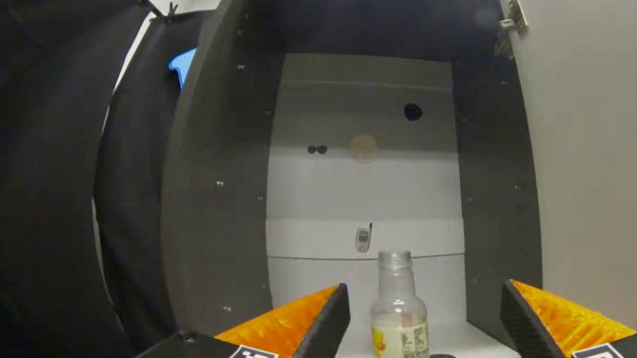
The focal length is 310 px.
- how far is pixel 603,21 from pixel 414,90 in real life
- Roughly 16 in.
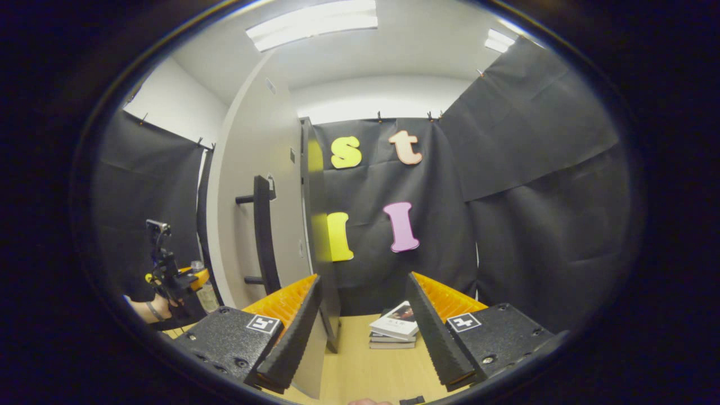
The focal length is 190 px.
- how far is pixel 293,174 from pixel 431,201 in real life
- Roughly 31 in.
